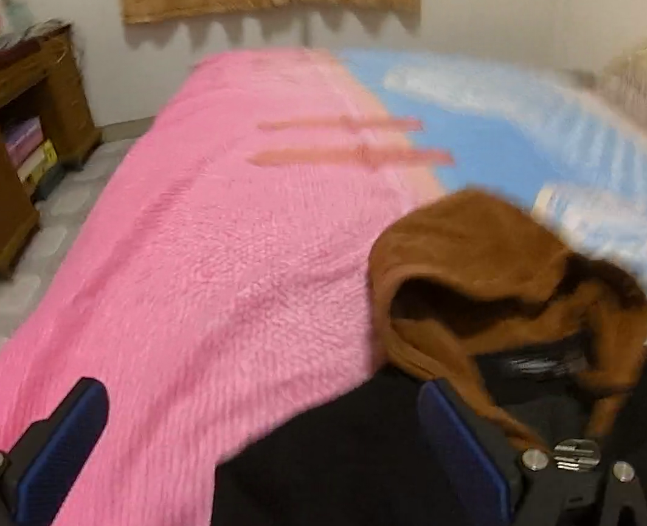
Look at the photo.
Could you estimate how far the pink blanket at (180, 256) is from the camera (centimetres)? That's 29.7 cm.
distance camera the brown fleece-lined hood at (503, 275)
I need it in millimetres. Its depth is about 258 mm.
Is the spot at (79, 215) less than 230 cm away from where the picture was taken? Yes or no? yes
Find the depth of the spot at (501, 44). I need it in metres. The depth is 1.625 m.
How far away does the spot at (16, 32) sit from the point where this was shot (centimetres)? I'd estimate 106.5 cm.
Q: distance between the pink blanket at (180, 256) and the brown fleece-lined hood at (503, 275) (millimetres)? I get 259 mm.
